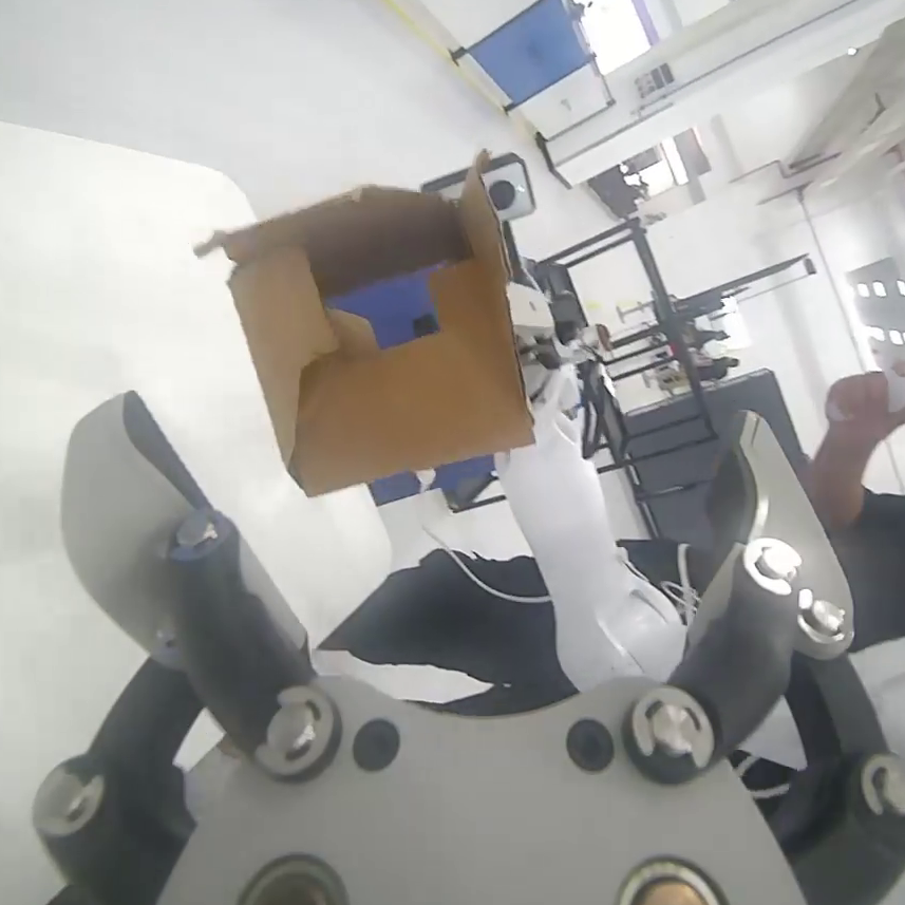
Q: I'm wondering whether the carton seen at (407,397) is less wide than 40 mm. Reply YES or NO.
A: NO
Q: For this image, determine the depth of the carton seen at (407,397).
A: 162 mm
